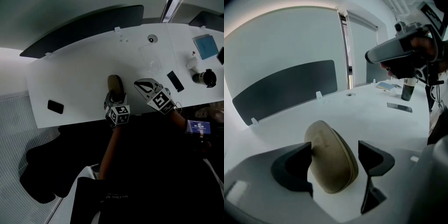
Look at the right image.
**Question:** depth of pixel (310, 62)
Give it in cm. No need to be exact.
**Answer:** It's 34 cm away.

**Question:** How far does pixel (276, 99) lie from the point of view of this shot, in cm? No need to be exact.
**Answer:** It's roughly 33 cm from the lens.

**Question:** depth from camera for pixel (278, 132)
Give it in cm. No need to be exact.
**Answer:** I'd say 24 cm.

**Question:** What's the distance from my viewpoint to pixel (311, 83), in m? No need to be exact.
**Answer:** Pixel (311, 83) sits about 0.40 m away.

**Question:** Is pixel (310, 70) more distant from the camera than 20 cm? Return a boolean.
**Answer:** true

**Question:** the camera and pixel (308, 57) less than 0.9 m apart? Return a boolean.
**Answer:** true

